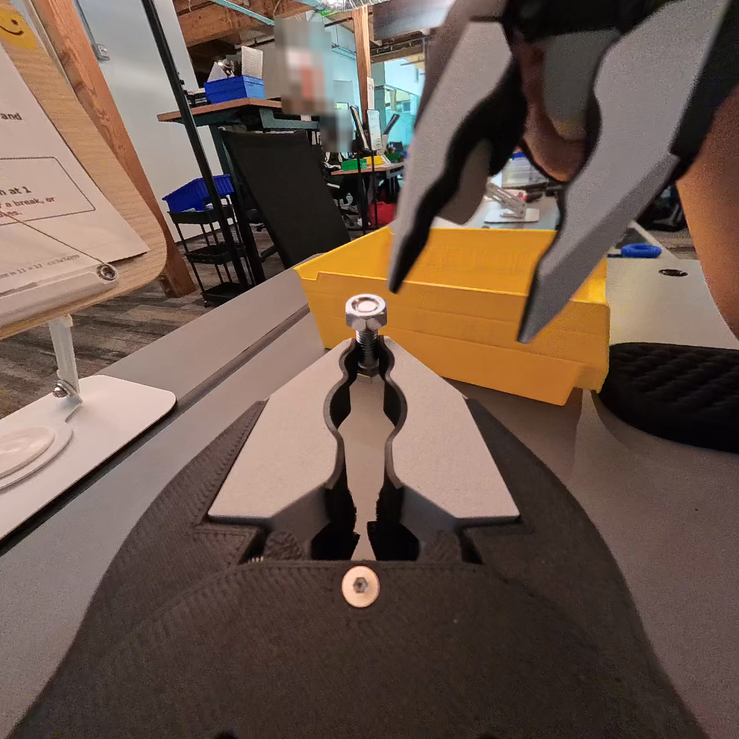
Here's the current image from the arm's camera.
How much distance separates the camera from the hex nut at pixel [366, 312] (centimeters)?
Roughly 12.2 centimeters.
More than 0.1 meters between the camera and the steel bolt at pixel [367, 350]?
Yes.
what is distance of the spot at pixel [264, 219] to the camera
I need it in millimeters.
That's 831 millimeters.
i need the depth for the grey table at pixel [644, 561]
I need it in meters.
0.172 meters.
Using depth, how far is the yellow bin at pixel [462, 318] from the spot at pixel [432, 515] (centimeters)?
Just about 22.3 centimeters.
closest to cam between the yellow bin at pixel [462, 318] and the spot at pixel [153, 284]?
The yellow bin at pixel [462, 318], it seems.
